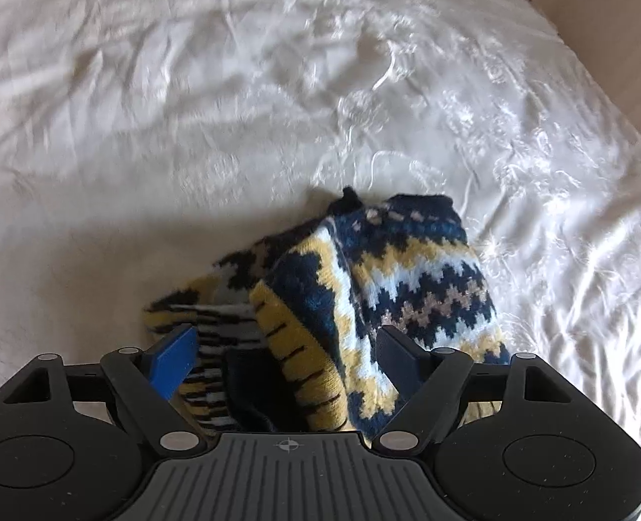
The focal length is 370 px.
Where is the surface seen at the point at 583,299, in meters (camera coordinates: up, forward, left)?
(-0.050, 0.360, -0.320)

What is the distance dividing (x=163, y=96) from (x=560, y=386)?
11.86 inches

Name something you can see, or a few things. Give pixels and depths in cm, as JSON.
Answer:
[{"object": "white bedspread", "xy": [192, 112], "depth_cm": 25.5}, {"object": "small knitted garment", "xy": [371, 282], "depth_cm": 21.1}]

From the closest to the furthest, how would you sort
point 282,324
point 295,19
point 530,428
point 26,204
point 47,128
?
point 530,428 < point 282,324 < point 26,204 < point 47,128 < point 295,19

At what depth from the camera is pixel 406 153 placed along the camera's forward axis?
12.90 inches

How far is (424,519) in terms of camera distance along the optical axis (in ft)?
0.148

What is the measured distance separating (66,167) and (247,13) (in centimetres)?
27.6

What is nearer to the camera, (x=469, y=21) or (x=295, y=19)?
(x=295, y=19)

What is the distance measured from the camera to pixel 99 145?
213 mm

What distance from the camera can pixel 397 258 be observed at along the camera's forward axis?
0.225m

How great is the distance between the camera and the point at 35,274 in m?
0.166

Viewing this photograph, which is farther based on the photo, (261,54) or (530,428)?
(261,54)

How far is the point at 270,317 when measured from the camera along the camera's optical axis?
153 millimetres

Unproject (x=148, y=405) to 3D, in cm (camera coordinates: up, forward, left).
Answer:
(-3.2, 7.0, 3.7)

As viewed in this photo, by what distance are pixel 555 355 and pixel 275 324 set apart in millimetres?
299

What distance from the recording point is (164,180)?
0.223m

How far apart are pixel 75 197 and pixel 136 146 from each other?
58 mm

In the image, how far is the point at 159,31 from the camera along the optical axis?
28.1 cm
